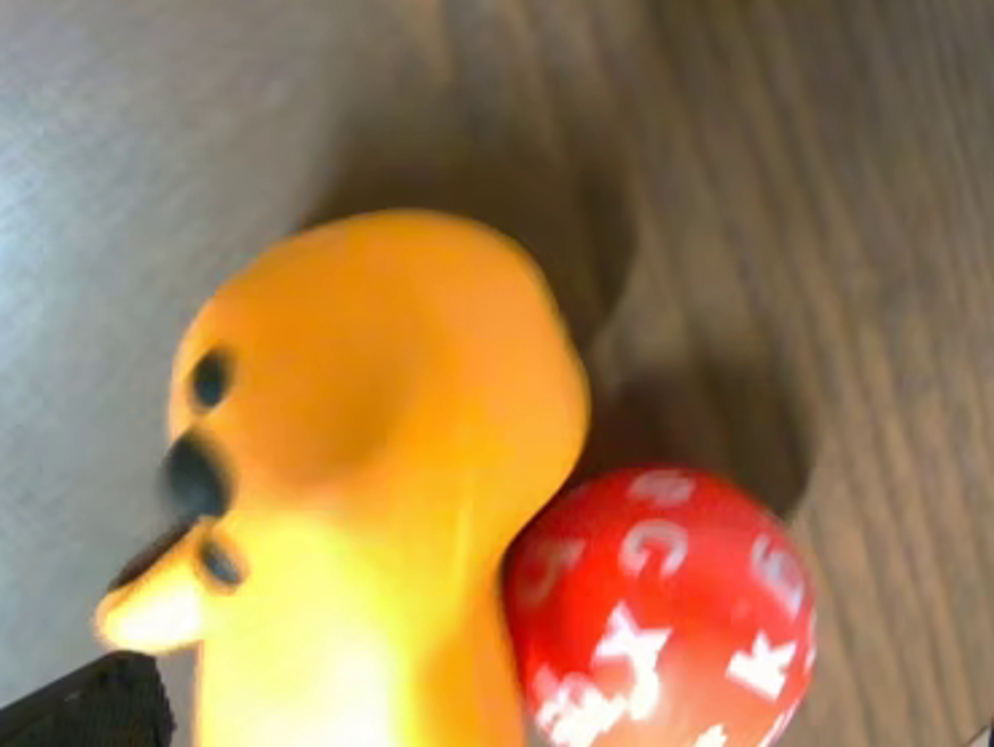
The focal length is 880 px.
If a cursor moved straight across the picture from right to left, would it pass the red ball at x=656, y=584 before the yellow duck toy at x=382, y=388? yes
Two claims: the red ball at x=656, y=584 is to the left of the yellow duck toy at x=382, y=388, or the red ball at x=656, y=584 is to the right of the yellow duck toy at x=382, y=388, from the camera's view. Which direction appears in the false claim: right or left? left
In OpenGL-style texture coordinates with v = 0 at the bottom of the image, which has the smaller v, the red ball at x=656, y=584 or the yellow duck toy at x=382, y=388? the red ball
